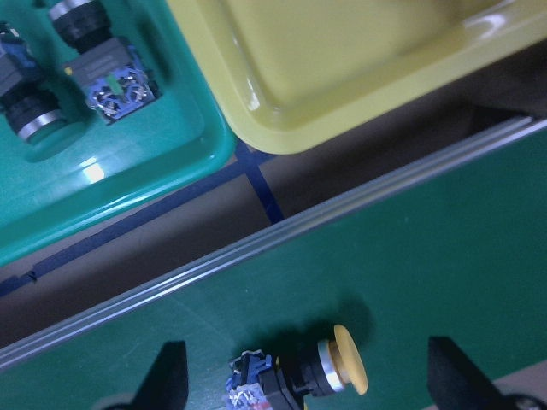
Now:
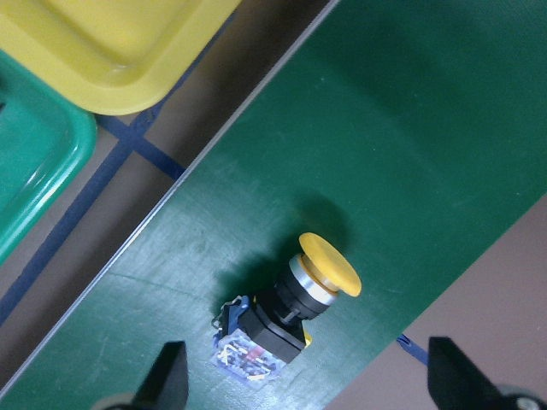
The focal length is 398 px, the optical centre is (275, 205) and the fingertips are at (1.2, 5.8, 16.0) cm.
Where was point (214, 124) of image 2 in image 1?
[319, 184]
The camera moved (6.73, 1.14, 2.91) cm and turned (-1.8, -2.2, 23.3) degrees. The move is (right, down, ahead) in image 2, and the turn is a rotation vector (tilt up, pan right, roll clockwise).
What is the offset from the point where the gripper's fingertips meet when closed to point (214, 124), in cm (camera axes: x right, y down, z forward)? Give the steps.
Same point in image 1: (319, 184)
Lens distortion: small
Without the rotation = (319, 184) rotated by (1.8, 2.2, -23.3) degrees = (320, 153)
Disparity in x = 320 - 214 = 106 px
Pixels from centre = 320 - 275 = 45 px
Depth = (focal length * move right - pixels from centre * move ahead) / disparity = (398 * 6.73 - 45 * 2.91) / 106 = (2678.54 - 130.95) / 106 = 2547.59 / 106 = 24.0 cm
Right of the camera = (x - centre x) * depth / focal length = (214 - 275) * 24.0 / 398 = -3.7 cm
Down from the camera = (y - centre y) * depth / focal length = (124 - 205) * 24.0 / 398 = -4.9 cm
Offset = (right, down, depth) - fingertips = (-3.7, -4.9, 24.0) - (1.2, 5.8, 16.0) = (-4.9, -10.7, 8.0) cm
Between the fingers? no
